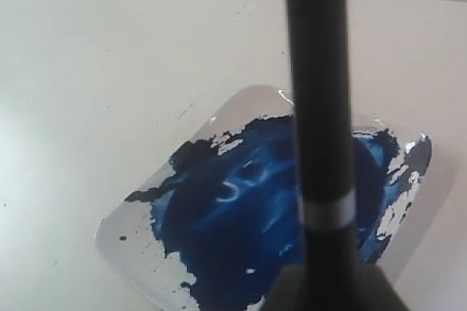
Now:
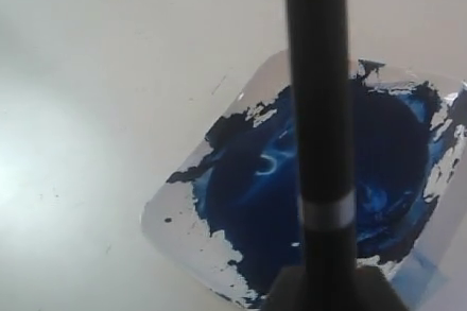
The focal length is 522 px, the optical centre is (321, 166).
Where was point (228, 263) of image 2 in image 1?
[181, 285]
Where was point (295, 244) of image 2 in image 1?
[250, 271]
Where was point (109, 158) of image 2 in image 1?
[66, 171]
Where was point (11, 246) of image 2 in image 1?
out of view
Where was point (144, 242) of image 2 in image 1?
[96, 258]
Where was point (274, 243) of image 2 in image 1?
[230, 268]
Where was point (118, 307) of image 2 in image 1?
out of view
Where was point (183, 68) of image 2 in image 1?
[151, 90]
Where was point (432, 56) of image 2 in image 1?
[393, 106]
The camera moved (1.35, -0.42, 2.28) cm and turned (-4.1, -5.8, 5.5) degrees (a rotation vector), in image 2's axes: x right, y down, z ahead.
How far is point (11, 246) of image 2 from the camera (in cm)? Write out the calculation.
Same point in image 1: out of view, so can't triangulate
Depth by eye ~ 53.9 cm
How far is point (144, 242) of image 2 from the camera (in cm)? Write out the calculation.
Same point in image 1: (96, 258)
Lens distortion: small
With the camera's turn undone = (96, 258) rotated by (4.1, 5.8, -5.5) degrees = (166, 235)
Disparity in x = 166 - 144 = 22 px
Pixels from centre = 166 - 321 = -155 px
Depth = (focal length * move right - pixels from centre * move ahead) / disparity = (522 * 1.35 - (-155) * 2.28) / 22 = (704.7 - (-353.4)) / 22 = 1058.1 / 22 = 48.1 cm
